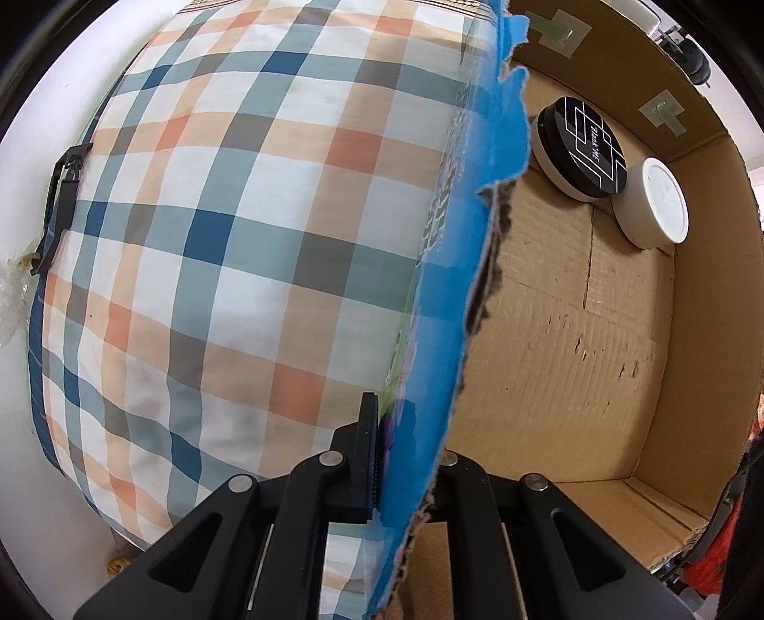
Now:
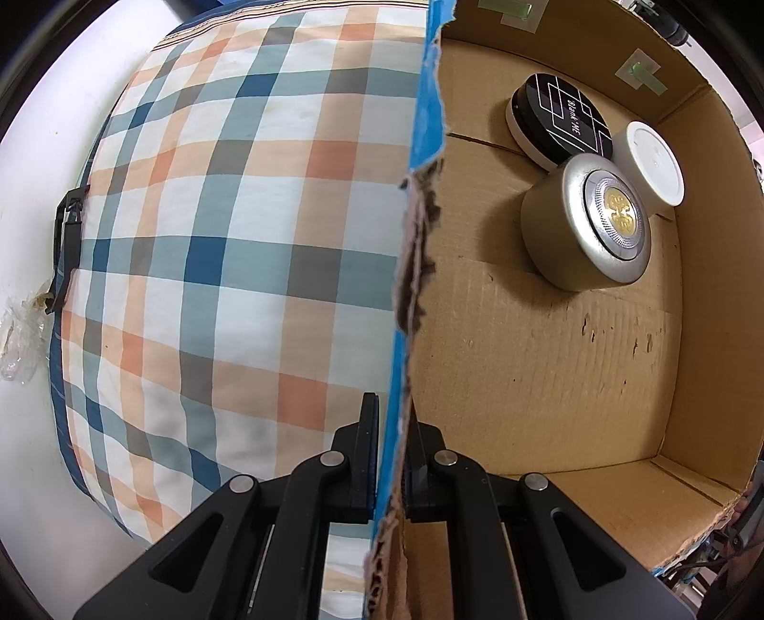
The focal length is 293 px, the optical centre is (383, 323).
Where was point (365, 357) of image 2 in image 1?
[366, 354]
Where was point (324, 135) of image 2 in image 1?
[348, 124]
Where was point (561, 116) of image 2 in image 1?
[584, 141]
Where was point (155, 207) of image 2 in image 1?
[159, 174]
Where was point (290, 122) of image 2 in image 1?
[314, 106]
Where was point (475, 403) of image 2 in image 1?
[469, 408]
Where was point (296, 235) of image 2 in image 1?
[309, 223]
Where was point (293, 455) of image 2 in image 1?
[282, 447]
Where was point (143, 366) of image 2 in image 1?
[128, 341]
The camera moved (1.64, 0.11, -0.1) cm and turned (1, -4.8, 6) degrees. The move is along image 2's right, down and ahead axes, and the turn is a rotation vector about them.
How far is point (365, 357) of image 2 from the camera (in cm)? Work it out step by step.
In image 1: (366, 354)
Lens distortion: small
Corrected for the turn = (366, 354) rotated by (-1, 4.8, -6) degrees = (394, 359)
Disparity in x = 394 - 365 = 29 px
Pixels from centre = 394 - 383 = 11 px
Depth = (focal length * move right - pixels from centre * move ahead) / disparity = (293 * 1.64 - 11 * (-0.1)) / 29 = (480.52 - (-1.1)) / 29 = 481.62 / 29 = 16.6 cm
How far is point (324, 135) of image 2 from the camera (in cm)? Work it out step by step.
In image 1: (348, 124)
Lens distortion: too large to triangulate
Depth: about 16.2 cm
